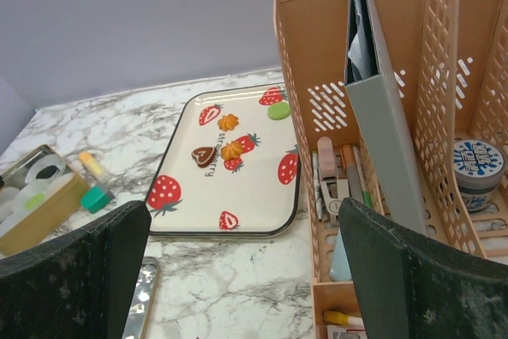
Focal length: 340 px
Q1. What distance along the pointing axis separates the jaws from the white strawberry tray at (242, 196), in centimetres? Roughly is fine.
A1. 23

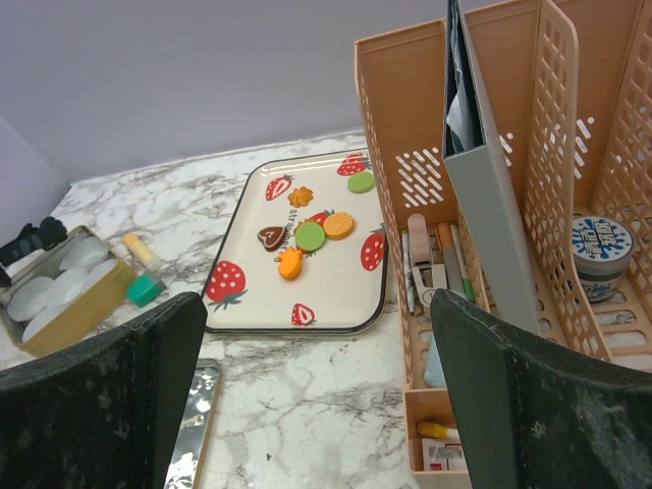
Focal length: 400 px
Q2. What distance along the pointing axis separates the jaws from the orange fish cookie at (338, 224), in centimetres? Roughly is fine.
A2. 33

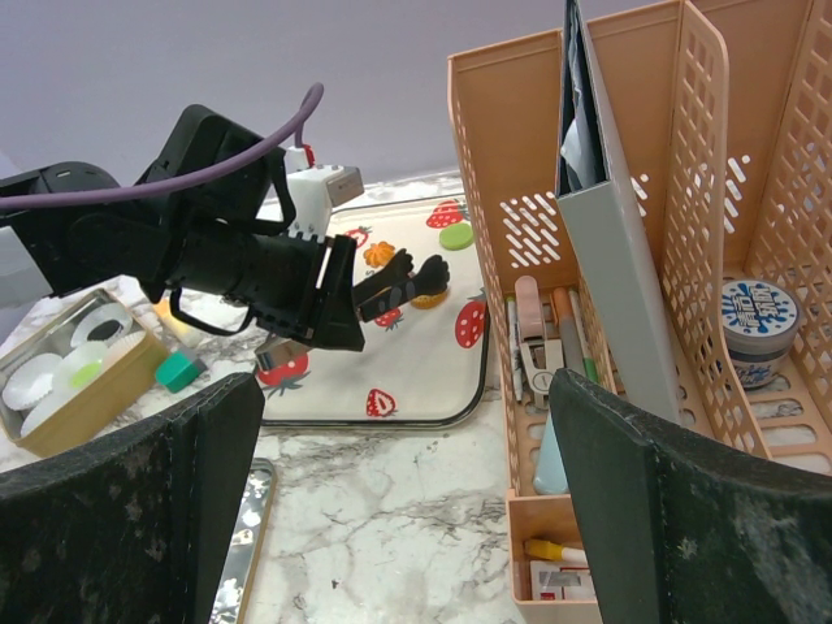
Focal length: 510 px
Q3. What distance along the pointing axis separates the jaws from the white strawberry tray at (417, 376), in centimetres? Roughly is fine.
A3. 21

